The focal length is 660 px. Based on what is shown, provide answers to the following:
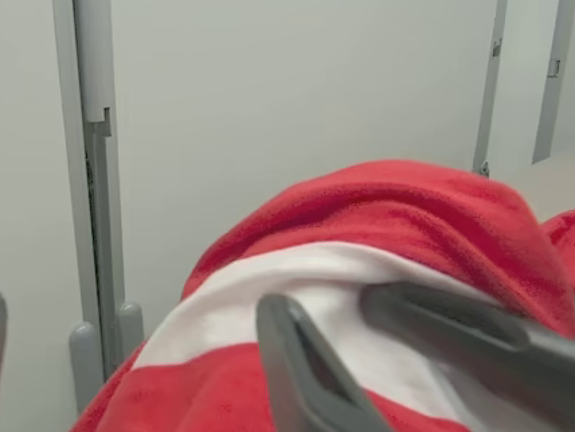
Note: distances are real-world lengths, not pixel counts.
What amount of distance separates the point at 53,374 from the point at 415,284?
717 millimetres

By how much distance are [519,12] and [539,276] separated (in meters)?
1.338

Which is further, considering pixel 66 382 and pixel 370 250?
pixel 66 382

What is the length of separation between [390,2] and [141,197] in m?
0.589

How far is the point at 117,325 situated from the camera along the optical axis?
84.2cm

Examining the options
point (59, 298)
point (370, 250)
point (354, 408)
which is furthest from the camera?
point (59, 298)

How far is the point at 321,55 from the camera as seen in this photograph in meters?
1.057

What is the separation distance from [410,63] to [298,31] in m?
0.346

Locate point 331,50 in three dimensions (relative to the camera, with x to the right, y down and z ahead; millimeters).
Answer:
(63, -254, 1071)

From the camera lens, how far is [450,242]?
14.8 centimetres

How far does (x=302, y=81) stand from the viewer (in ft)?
3.400

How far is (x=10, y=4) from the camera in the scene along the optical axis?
2.055ft

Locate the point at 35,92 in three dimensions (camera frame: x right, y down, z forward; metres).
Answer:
(-0.264, -0.132, 0.669)

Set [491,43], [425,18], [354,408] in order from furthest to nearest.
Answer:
[491,43]
[425,18]
[354,408]

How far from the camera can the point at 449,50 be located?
1383 mm

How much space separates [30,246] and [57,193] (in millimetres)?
69

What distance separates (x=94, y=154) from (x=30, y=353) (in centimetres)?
24.9

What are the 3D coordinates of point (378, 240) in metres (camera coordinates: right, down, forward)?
(0.019, 0.006, 0.150)

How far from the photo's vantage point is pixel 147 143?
2.663ft

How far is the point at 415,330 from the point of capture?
0.144 metres

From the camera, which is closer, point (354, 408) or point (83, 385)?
point (354, 408)

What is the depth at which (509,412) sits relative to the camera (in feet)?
0.472

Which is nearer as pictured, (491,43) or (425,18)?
(425,18)
